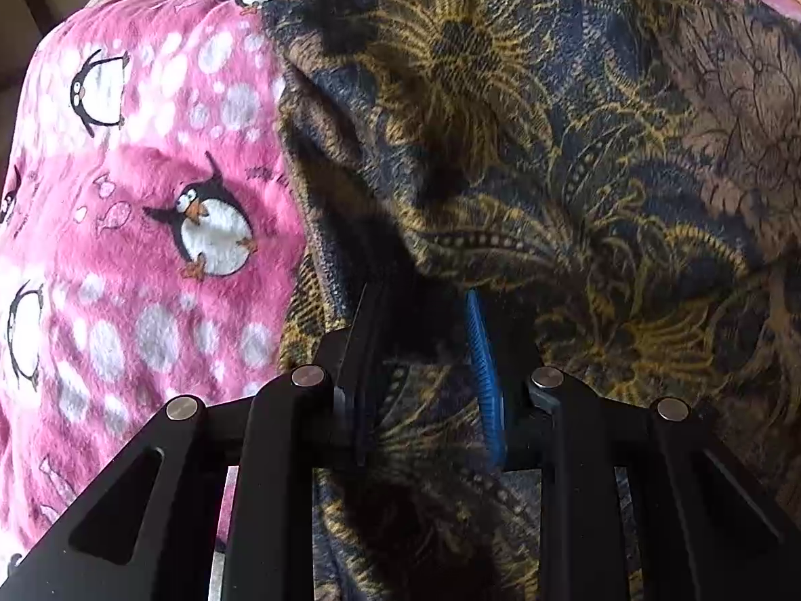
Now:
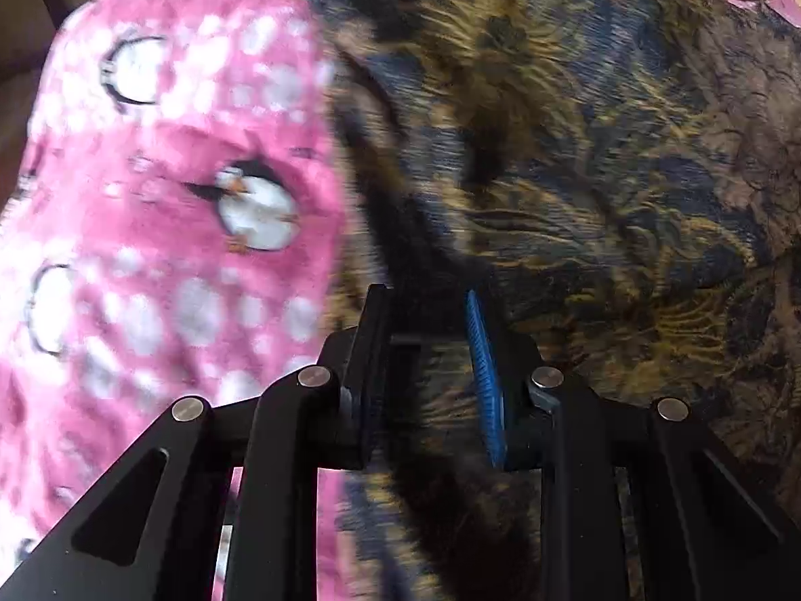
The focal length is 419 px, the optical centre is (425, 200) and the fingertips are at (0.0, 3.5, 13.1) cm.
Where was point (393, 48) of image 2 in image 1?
[345, 61]
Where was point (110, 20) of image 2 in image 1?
[79, 41]
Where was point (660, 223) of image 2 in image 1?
[640, 234]
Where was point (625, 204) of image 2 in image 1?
[601, 214]
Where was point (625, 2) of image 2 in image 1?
out of view
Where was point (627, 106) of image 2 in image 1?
[600, 109]
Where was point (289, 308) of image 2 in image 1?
[244, 334]
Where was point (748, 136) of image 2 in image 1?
[735, 135]
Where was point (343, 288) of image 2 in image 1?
[300, 313]
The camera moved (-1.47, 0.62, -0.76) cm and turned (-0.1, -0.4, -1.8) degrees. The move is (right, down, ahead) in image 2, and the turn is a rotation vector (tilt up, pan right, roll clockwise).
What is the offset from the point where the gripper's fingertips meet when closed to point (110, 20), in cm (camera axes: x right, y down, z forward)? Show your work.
In image 1: (79, 41)
Lens distortion: too large to triangulate
Depth by eye ~ 18.6 cm
Right of the camera ~ -19.5 cm
Down from the camera ~ -11.1 cm
Offset = (right, down, depth) - fingertips = (-19.5, -11.1, 18.6) - (0.0, 3.5, 13.1) = (-19.5, -14.6, 5.5) cm
Between the fingers? no
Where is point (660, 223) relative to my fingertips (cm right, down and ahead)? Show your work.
In image 1: (640, 234)
Lens distortion: too large to triangulate
Depth by eye ~ 14.9 cm
Right of the camera ~ 9.4 cm
Down from the camera ~ 0.9 cm
Offset = (right, down, depth) - fingertips = (9.4, 0.9, 14.9) - (0.0, 3.5, 13.1) = (9.4, -2.6, 1.8) cm
Between the fingers? no
